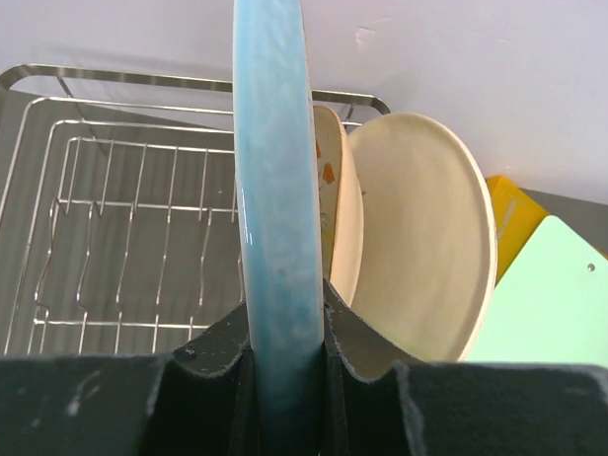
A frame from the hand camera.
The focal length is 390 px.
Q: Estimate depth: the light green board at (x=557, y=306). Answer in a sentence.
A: In camera coordinates, the light green board at (x=557, y=306) has a depth of 40.2 centimetres.
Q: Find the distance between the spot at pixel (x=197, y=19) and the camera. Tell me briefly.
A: The depth of the spot at pixel (x=197, y=19) is 26.8 centimetres.
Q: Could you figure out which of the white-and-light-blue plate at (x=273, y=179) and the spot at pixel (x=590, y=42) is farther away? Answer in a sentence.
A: Depth comparison of the white-and-light-blue plate at (x=273, y=179) and the spot at pixel (x=590, y=42): the farther is the spot at pixel (x=590, y=42).
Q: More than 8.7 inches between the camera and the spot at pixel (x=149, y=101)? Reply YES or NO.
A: YES
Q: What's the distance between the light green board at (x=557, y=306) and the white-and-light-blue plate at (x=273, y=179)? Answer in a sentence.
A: From the light green board at (x=557, y=306) to the white-and-light-blue plate at (x=273, y=179) it is 43.4 centimetres.
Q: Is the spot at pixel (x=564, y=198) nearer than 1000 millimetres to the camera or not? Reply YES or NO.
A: YES
